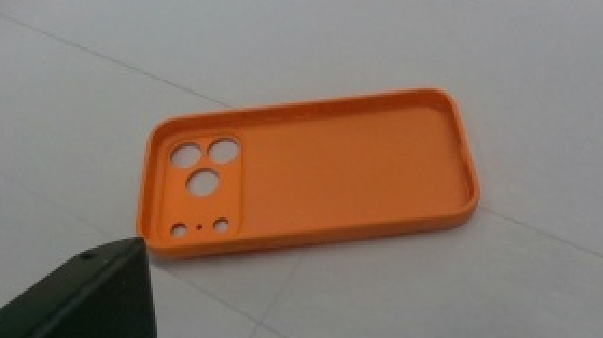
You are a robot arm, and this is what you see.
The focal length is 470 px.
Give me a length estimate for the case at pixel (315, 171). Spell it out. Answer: sixteen centimetres
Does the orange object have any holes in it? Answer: Yes, several round holes
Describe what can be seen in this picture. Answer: An orange phone case with round camera cutouts lies on a pale surface marked with thin lines, with a dark object at the lower left edge.
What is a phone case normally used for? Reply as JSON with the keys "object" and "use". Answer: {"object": "phone case", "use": "protecting a phone from drops and scratches"}
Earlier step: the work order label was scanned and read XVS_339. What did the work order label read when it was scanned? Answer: XVS_339
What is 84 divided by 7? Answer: 84 divided by 7 is 12.
